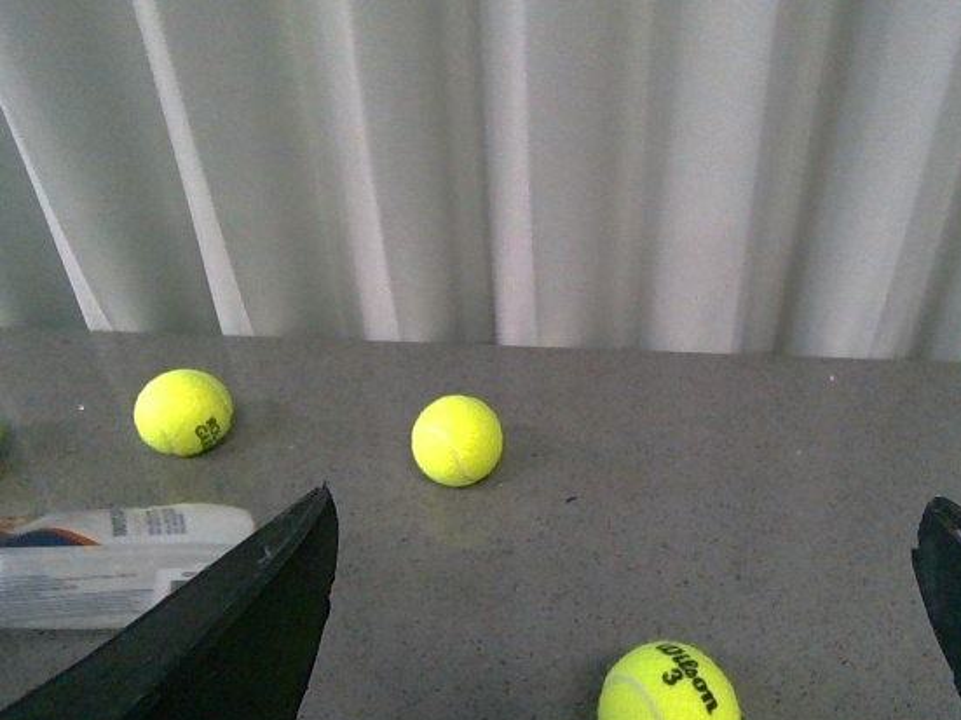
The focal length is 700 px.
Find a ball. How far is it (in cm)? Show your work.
Pixel: (668, 710)
Edge pixels: (599, 704), (738, 704)
Apparent size = 738 − 599 = 139 px
Actual size ≈ 6.5 cm
Depth = focal length × actual size / apparent size = 700 × 6.5 / 139 = 32.7 cm
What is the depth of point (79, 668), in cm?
6.6
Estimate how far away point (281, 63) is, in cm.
59.3
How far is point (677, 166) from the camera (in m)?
0.62
